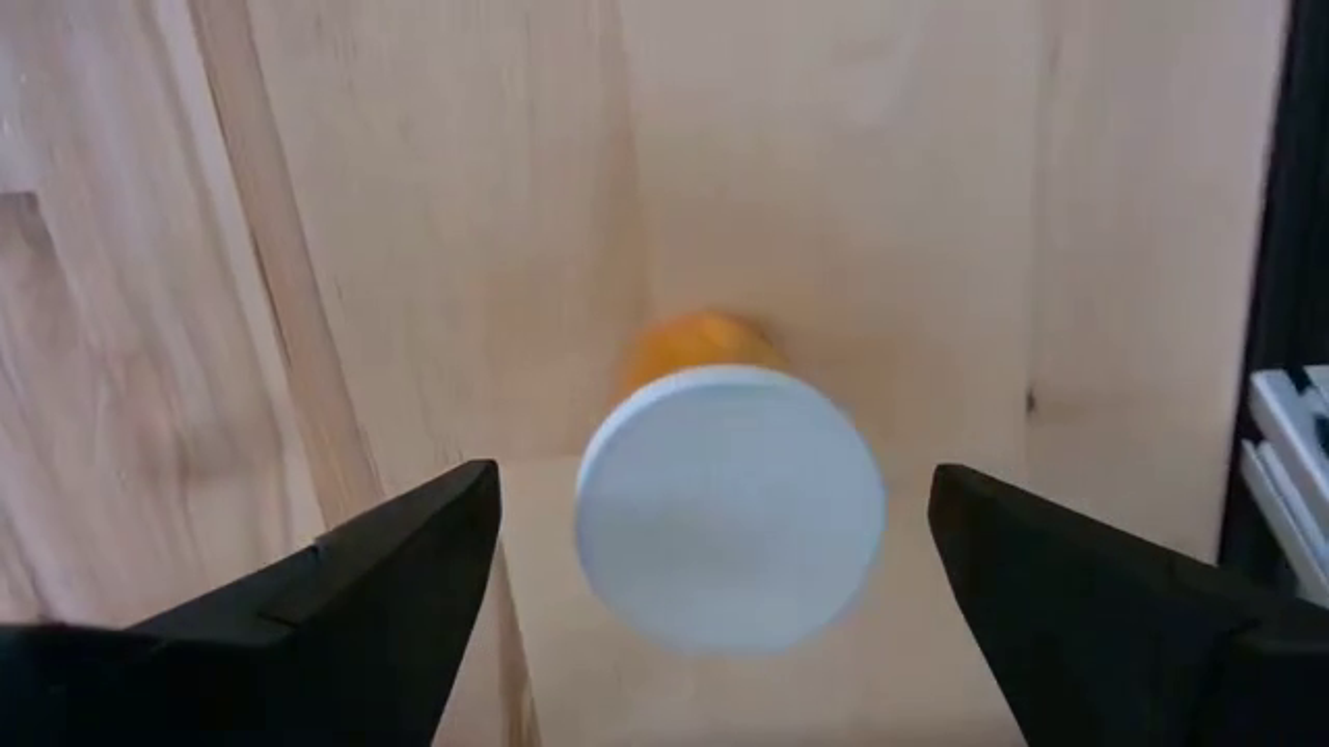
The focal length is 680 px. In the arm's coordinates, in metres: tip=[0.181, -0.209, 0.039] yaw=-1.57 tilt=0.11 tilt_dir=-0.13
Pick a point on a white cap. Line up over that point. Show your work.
White cap: at (725, 517)
Where the gripper would land: (730, 496)
Error right in the image ≈ -0.003 m
Error up in the image ≈ 0.006 m (measured parallel to the ground, though from here the point appears below the landing spot)
Image right, in the arm's axes = (cos(yaw), sin(yaw)) = (cos(-1.57), sin(-1.57)) = (0.001, -1.000)
Image up, in the arm's axes = (-sin(yaw), cos(yaw)) = (1.000, 0.001)
Move = error right * image right + error up * image up = -0.003 * (0.001, -1.000) + 0.006 * (1.000, 0.001) = (0.006, 0.003) m
Target = tip + move = (0.181, -0.209) + (0.006, 0.003) = (0.187, -0.206) m
Length of the move = sqrt(0.006^2 + 0.003^2) = 0.007 m
Lined up before the move (within 0.02 m)? 0.007 < 0.02, so yes
